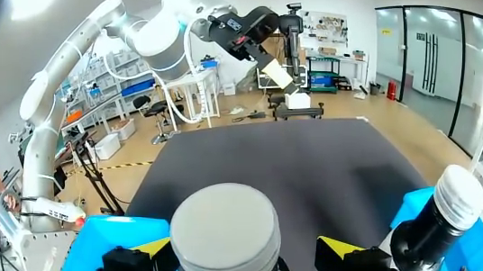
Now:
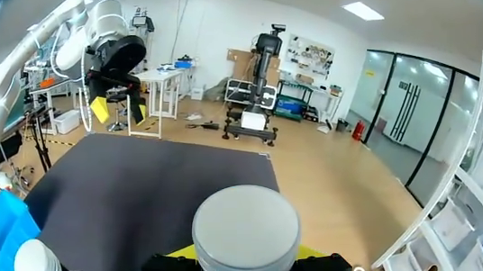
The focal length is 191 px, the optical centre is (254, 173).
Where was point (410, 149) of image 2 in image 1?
[441, 98]
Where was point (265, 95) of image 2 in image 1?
[301, 74]
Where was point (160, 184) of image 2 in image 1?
[305, 156]
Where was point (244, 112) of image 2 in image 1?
[287, 95]
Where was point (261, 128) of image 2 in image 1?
[308, 106]
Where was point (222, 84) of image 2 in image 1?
[250, 74]
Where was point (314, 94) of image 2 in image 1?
[341, 63]
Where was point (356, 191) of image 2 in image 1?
[409, 148]
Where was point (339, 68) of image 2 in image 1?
[355, 33]
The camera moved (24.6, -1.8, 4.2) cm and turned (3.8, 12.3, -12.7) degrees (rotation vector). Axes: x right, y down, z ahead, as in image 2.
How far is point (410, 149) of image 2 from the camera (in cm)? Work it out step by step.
In image 1: (441, 98)
Lens distortion: too large to triangulate
Depth by eye ≈ 243.2 cm
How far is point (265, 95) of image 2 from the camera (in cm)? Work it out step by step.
In image 1: (301, 74)
Lens distortion: too large to triangulate
Depth by eye ≈ 320.8 cm
